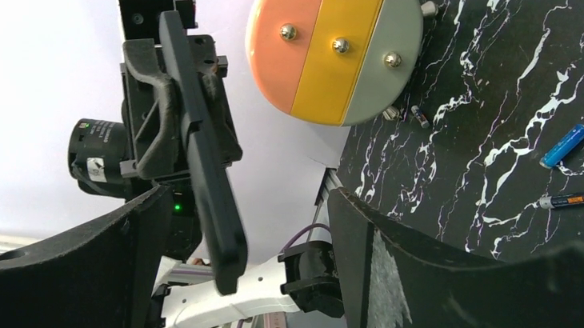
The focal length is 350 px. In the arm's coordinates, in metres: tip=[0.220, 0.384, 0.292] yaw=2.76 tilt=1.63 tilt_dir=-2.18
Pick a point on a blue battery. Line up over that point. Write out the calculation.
Blue battery: pixel (566, 146)
Spot straight below the gripper: (247, 194)
Gap right in the picture ≈ 0.011 m
Gap up in the picture ≈ 0.114 m
Picture right, in the arm's axes = (cos(yaw), sin(yaw)) = (cos(2.76), sin(2.76)) = (-0.928, 0.372)
Picture up, in the arm's axes = (-sin(yaw), cos(yaw)) = (-0.372, -0.928)
Move = gap right × picture right + gap up × picture up = 0.011 × (-0.928, 0.372) + 0.114 × (-0.372, -0.928) = (-0.053, -0.102) m
Target = tip + move = (0.220, 0.384) + (-0.053, -0.102) = (0.167, 0.282) m
Distance to move = √((-0.053)² + (-0.102)²) = 0.115 m
Lined up before the move (within 0.02 m)? 0.115 ≥ 0.02, so no
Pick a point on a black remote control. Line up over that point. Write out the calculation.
Black remote control: pixel (198, 150)
Spot straight below the gripper: (247, 194)
Gap right in the picture ≈ 0.015 m (measured in the arm's xy plane; from this camera angle, the point appears left of the landing spot)
Gap up in the picture ≈ 0.004 m
Picture right, in the arm's axes = (cos(yaw), sin(yaw)) = (cos(2.76), sin(2.76)) = (-0.928, 0.372)
Picture up, in the arm's axes = (-sin(yaw), cos(yaw)) = (-0.372, -0.928)
Move = gap right × picture right + gap up × picture up = 0.015 × (-0.928, 0.372) + 0.004 × (-0.372, -0.928) = (-0.015, 0.002) m
Target = tip + move = (0.220, 0.384) + (-0.015, 0.002) = (0.205, 0.386) m
Distance to move = √((-0.015)² + 0.002²) = 0.015 m
Lined up before the move (within 0.02 m)? 0.015 < 0.02, so yes
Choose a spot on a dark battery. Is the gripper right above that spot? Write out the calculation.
Dark battery: pixel (570, 199)
Spot straight below the gripper: (247, 194)
Gap right in the picture ≈ -0.016 m (measured in the arm's xy plane; from this camera angle, the point appears right of the landing spot)
Gap up in the picture ≈ 0.081 m
Picture right, in the arm's axes = (cos(yaw), sin(yaw)) = (cos(2.76), sin(2.76)) = (-0.928, 0.372)
Picture up, in the arm's axes = (-sin(yaw), cos(yaw)) = (-0.372, -0.928)
Move = gap right × picture right + gap up × picture up = -0.016 × (-0.928, 0.372) + 0.081 × (-0.372, -0.928) = (-0.015, -0.081) m
Target = tip + move = (0.220, 0.384) + (-0.015, -0.081) = (0.205, 0.303) m
Distance to move = √((-0.015)² + (-0.081)²) = 0.082 m
Lined up (within 0.02 m)? 0.082 ≥ 0.02, so no
